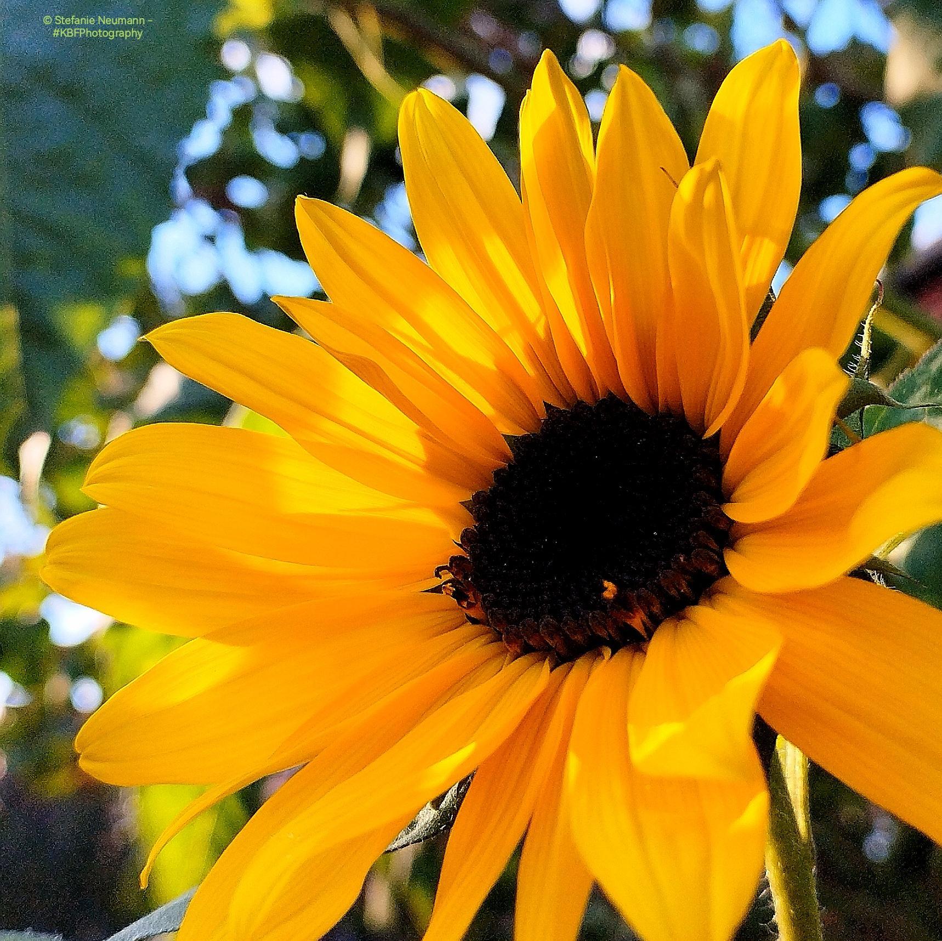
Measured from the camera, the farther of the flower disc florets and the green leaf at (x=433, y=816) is the flower disc florets.
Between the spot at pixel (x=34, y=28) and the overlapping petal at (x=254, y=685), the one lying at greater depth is the spot at pixel (x=34, y=28).
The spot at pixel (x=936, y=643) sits 143 mm from the camera.
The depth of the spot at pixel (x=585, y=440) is 202 mm.
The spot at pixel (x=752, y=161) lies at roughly 167 mm from the camera.
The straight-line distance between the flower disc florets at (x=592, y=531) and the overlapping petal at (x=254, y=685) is 51 mm.
